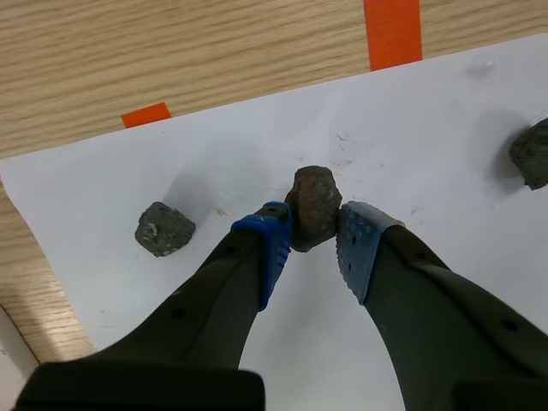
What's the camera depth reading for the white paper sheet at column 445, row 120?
approximately 13.8 centimeters

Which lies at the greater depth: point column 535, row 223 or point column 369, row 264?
point column 535, row 223

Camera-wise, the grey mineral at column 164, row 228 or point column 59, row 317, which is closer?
the grey mineral at column 164, row 228

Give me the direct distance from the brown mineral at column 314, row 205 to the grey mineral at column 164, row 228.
approximately 6.1 centimeters

